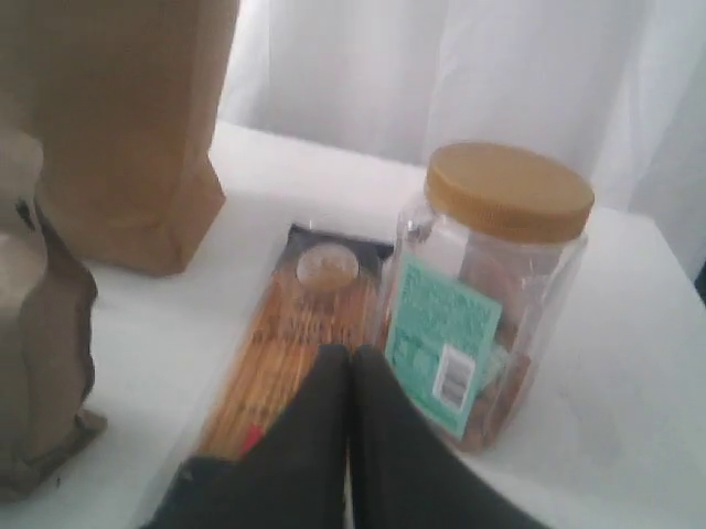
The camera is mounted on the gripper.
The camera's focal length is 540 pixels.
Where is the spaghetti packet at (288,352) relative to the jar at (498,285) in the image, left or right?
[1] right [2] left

2

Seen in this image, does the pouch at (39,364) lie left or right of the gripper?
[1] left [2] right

1

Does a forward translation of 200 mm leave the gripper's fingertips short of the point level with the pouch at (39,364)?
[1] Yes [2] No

2

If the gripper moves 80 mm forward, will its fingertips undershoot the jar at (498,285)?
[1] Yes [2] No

1

